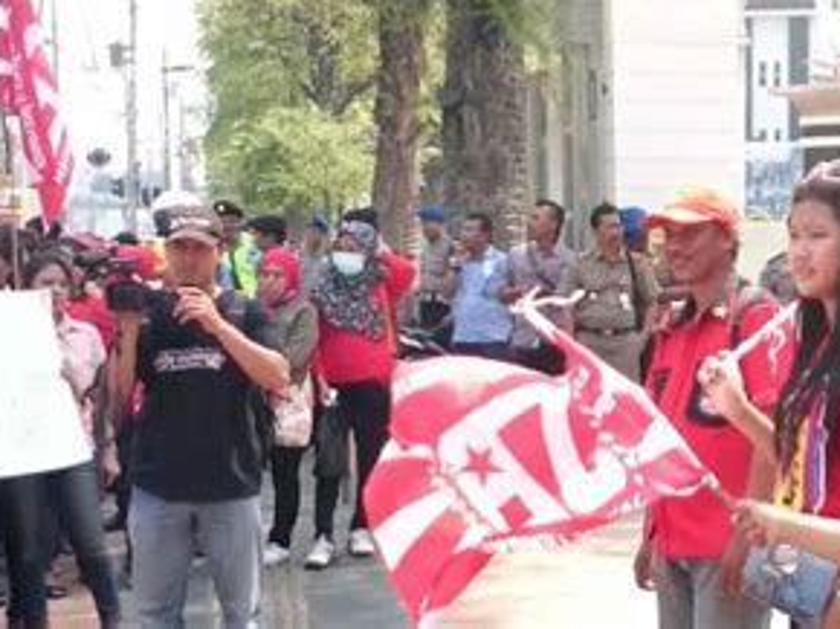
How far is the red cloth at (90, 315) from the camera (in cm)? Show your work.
Edges: (69, 299), (113, 342)
Actual size: about 27.4 cm
Size in the image = sqrt((113 - 69)^2 + (342 - 299)^2) = 62 px
Focal length: about 1790 px
Depth = focal length * actual size / size in the image = 1790 * 27.4 / 62 = 791.1 cm
